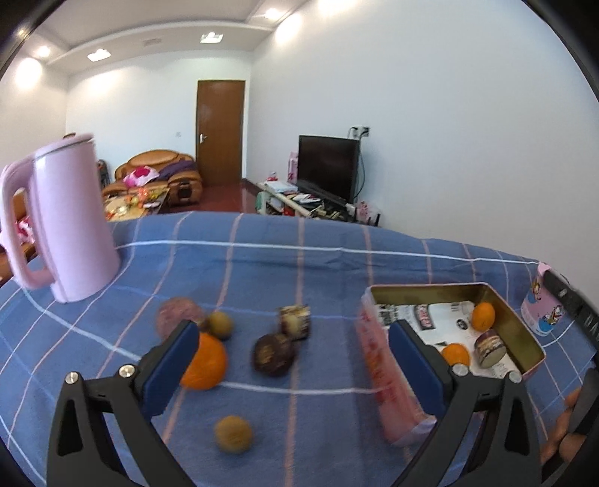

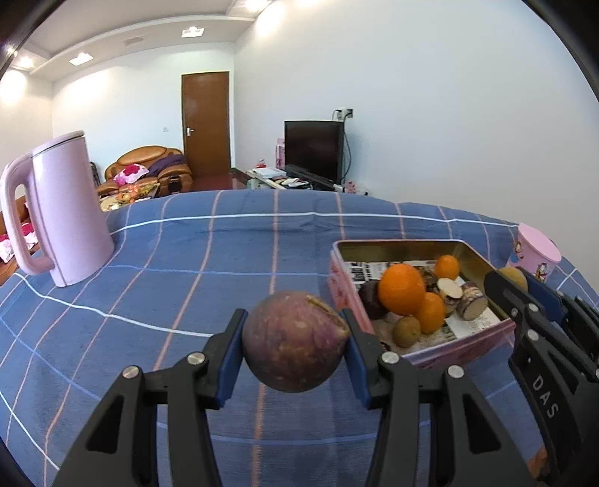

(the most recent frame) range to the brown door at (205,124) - 3.437 m
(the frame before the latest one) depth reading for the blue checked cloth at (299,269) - 0.280 m
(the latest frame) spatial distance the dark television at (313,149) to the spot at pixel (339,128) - 0.342 m
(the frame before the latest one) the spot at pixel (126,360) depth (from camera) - 0.158 m
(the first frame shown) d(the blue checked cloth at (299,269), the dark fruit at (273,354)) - 0.128 m
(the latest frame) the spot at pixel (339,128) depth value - 1.318 m
